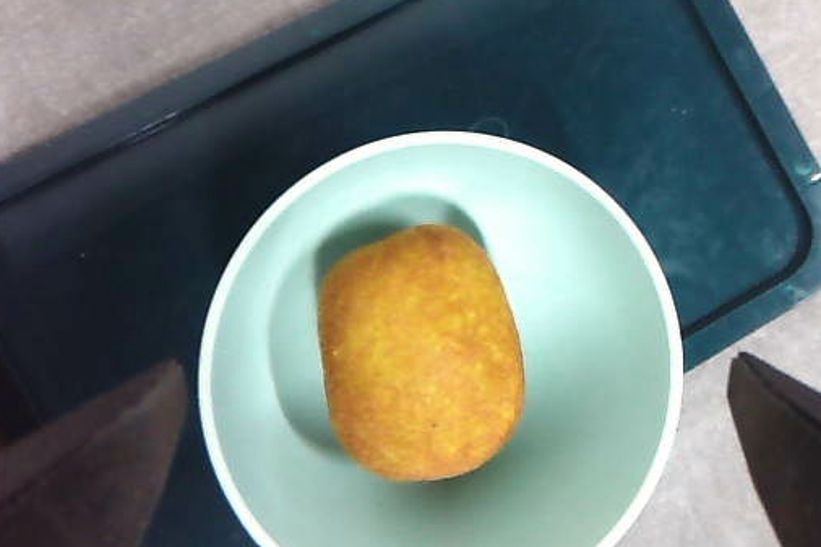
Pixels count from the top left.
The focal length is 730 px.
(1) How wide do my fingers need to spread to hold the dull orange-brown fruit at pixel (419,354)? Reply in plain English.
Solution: Just about 5.6 cm.
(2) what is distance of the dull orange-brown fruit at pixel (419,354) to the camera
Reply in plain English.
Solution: It's about 19.6 cm away.
